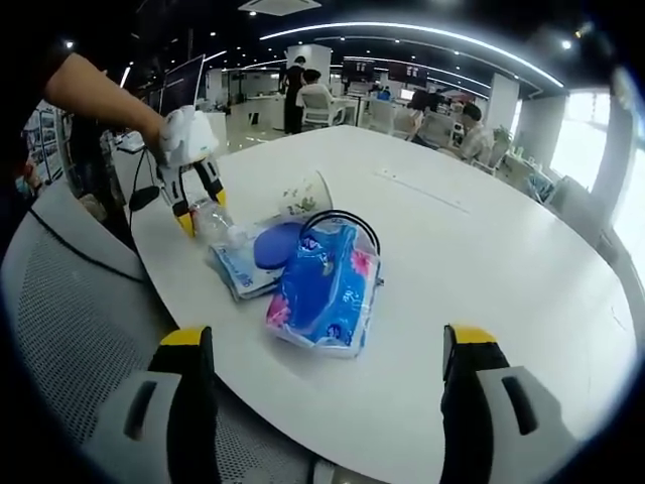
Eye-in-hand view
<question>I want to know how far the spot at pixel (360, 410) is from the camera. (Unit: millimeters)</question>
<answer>153</answer>
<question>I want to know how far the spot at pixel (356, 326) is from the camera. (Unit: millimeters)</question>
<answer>206</answer>
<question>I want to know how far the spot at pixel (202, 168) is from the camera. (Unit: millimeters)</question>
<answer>285</answer>
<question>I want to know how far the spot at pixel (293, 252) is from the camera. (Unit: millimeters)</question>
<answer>247</answer>
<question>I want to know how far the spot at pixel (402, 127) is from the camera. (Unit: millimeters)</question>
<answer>2324</answer>
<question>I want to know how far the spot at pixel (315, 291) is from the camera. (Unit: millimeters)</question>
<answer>216</answer>
